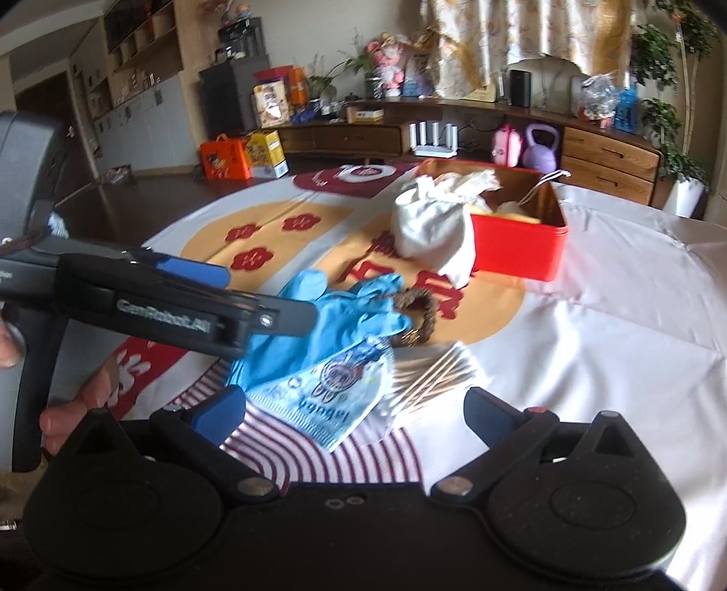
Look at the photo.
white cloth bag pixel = column 432, row 227
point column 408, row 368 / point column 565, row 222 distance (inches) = 8.6
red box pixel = column 523, row 248
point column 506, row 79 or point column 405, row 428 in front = point column 405, row 428
